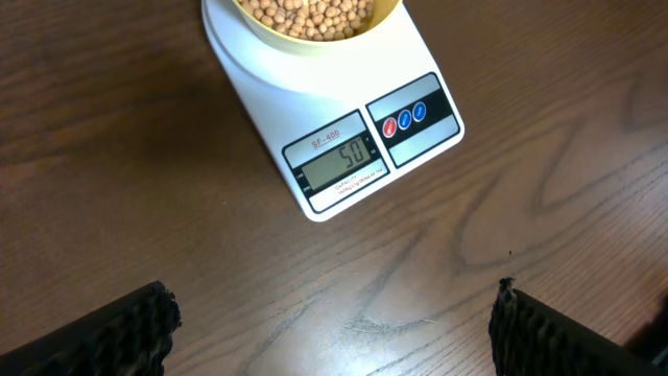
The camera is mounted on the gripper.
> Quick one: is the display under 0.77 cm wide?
Nope
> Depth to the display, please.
About 25 cm
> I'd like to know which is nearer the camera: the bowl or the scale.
The bowl
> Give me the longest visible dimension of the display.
About 5 cm
